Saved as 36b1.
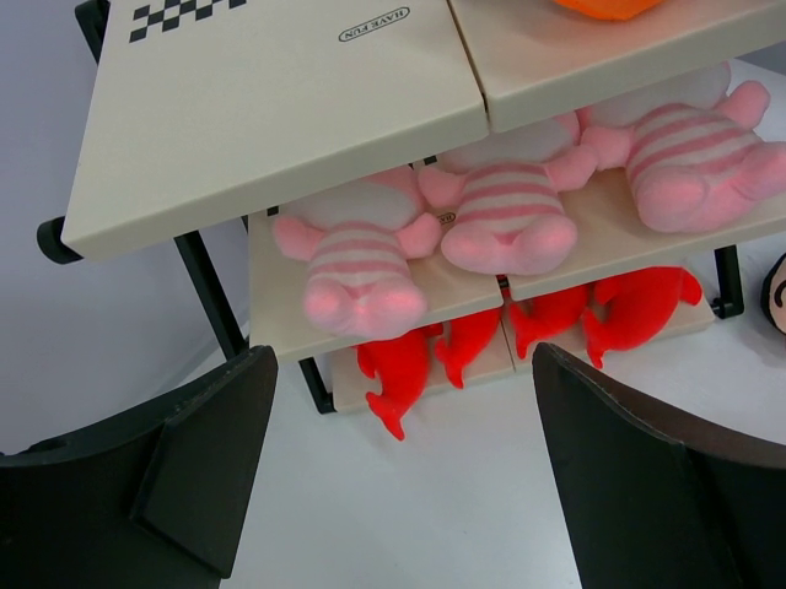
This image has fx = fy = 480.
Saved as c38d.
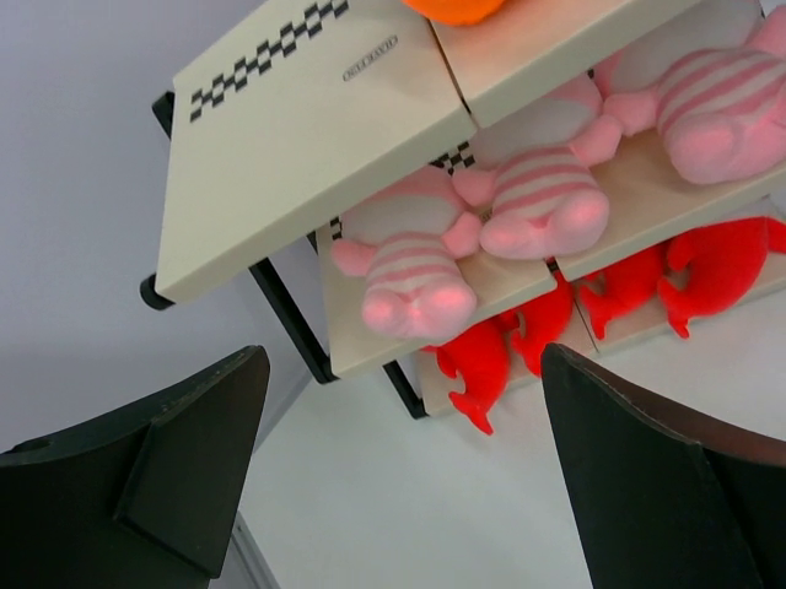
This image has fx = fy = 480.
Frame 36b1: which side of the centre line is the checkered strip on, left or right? left
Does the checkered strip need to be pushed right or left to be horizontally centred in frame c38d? right
